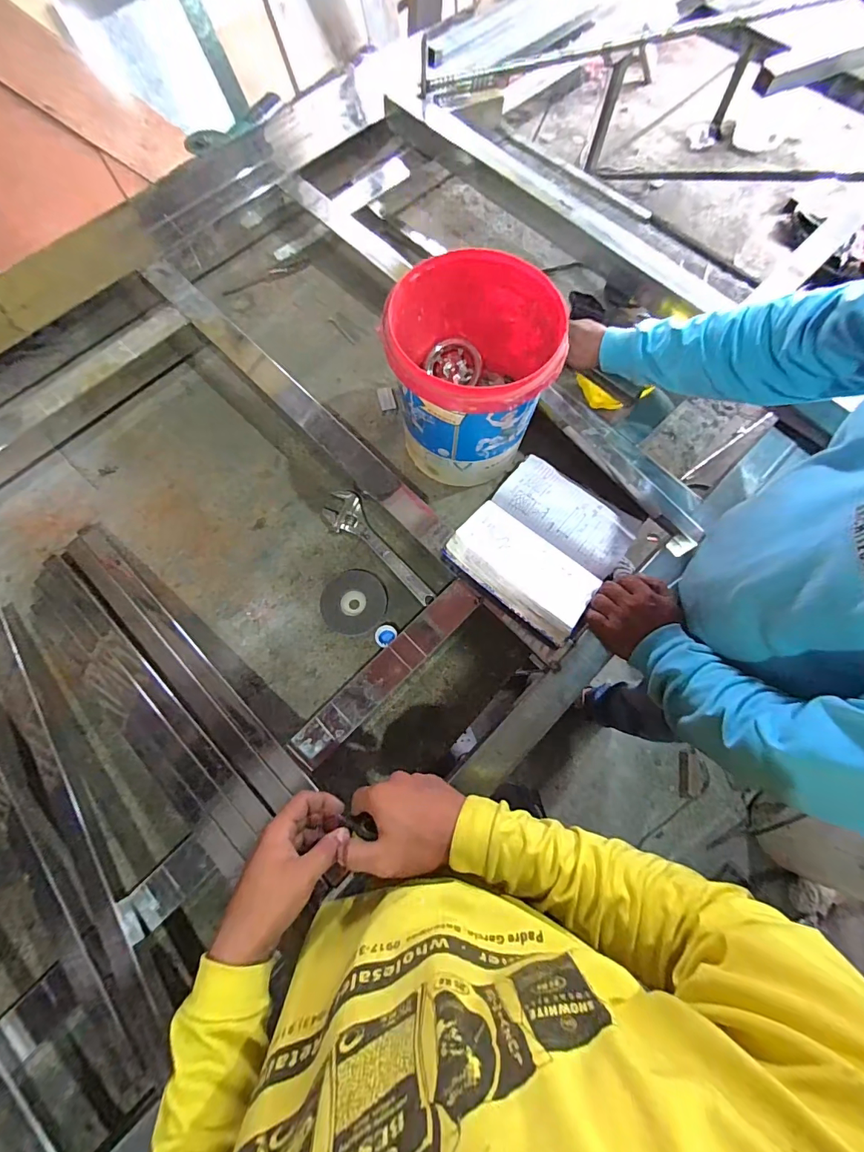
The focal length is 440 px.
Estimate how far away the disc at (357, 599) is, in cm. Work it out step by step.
Endpoints: (319, 603), (388, 603)
Physical size ≈ 10.4 cm
Apparent size = 388 − 319 = 69 px
Distance = focal length × physical size ÷ apparent size = 440 × 10.4 ÷ 69 = 66.3 cm
